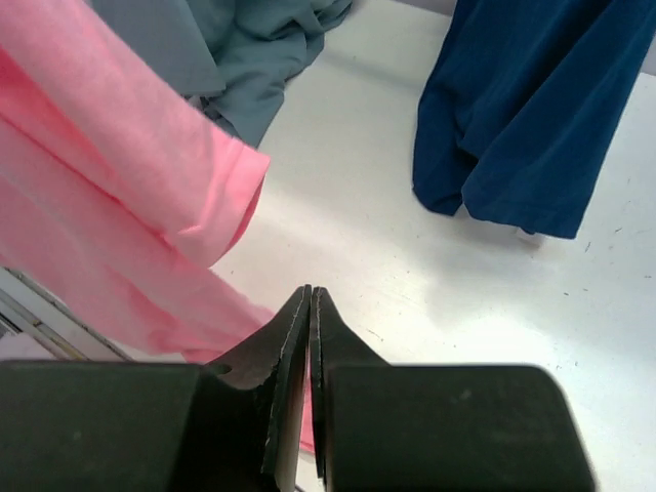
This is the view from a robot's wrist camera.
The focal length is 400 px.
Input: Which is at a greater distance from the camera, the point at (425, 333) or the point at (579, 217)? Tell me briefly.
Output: I think the point at (425, 333).
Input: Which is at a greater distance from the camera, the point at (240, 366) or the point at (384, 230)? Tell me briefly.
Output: I think the point at (384, 230).
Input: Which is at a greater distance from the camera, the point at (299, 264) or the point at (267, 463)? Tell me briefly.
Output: I think the point at (299, 264).
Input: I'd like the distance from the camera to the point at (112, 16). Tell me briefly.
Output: Maybe 42.0cm.
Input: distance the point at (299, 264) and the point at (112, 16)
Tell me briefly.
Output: Estimated: 33.2cm.
